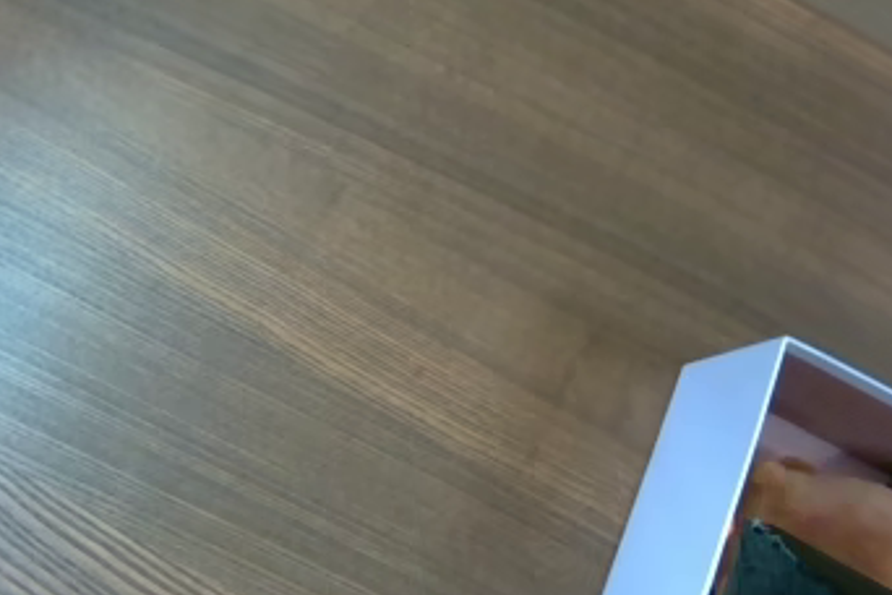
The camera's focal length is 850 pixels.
> Relative to the gripper, how far over to the left or right is the brown plush at [843, 512]?
Right 25 cm.
> How far must the jaws travel forward to reach the level of the brown plush at [843, 512]?
About 24 cm.
